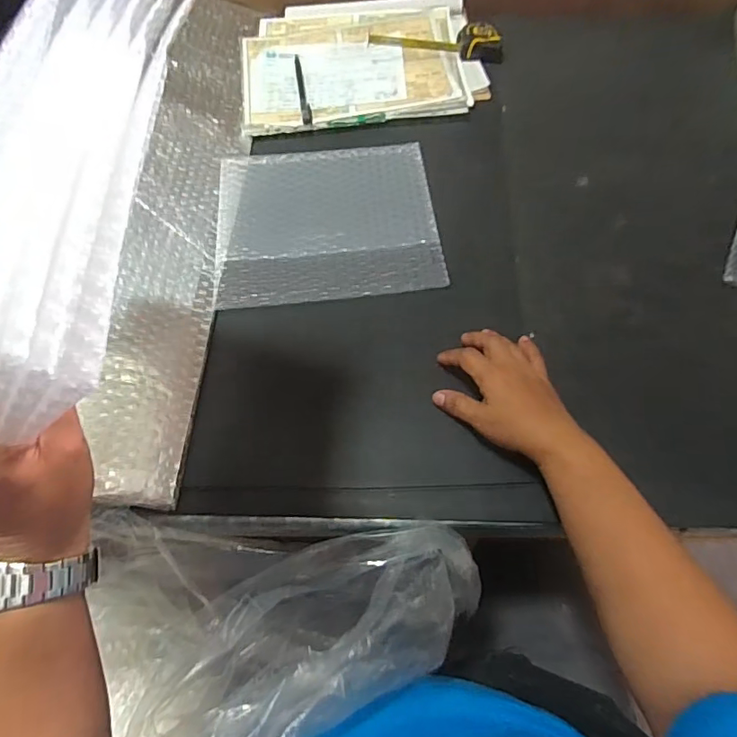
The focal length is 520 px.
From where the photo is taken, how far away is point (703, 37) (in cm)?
83.1

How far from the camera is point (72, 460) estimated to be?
28.7cm

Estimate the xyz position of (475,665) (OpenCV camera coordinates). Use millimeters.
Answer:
(90, 252, 440)

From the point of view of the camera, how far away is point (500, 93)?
0.737 meters

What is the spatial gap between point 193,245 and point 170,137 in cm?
17.9

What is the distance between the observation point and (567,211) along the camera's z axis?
0.618m

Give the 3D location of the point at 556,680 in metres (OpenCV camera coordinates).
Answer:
(0.154, 0.256, 0.425)

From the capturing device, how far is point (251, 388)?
509 millimetres

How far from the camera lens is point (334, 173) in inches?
25.54

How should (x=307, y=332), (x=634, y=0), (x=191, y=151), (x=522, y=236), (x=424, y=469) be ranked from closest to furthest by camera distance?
1. (x=424, y=469)
2. (x=307, y=332)
3. (x=522, y=236)
4. (x=191, y=151)
5. (x=634, y=0)

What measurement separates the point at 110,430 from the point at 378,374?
0.248 m

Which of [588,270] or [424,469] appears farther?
[588,270]

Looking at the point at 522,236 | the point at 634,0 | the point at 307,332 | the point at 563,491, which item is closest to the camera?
the point at 563,491

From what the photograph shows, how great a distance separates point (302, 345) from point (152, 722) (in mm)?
335

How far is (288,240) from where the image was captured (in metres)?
0.594

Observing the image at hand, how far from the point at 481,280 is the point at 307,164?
0.922ft

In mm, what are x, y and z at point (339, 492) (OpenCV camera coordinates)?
(-25, 108, 449)

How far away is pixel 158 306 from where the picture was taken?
20.99 inches

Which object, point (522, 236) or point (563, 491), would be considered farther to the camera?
point (522, 236)

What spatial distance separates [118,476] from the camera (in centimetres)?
44.4

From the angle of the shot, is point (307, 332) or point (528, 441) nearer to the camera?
point (528, 441)

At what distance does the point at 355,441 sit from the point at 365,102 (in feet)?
1.646

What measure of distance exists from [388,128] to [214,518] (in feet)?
1.738
